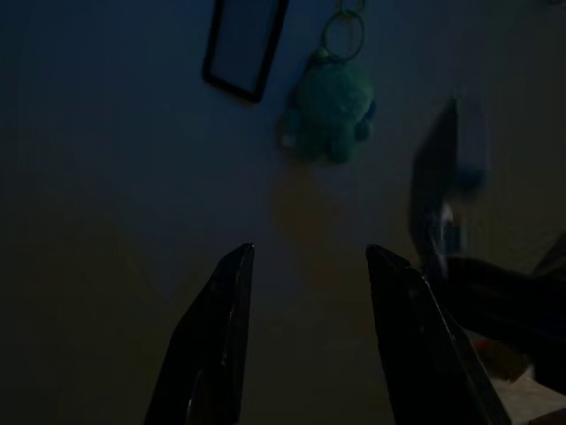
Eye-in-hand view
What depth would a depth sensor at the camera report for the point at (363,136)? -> 332 millimeters
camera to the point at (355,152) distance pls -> 359 millimeters
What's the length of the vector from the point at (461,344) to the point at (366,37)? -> 298 millimeters
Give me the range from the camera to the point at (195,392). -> 62 millimeters
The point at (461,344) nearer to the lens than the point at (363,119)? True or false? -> True
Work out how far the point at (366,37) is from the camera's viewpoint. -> 305 millimeters
